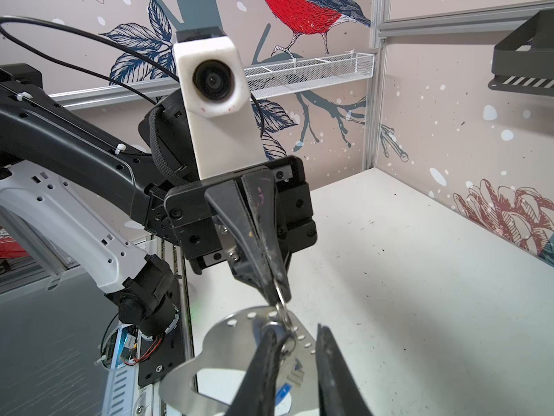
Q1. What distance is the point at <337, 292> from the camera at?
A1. It's roughly 48.1 cm from the lens.

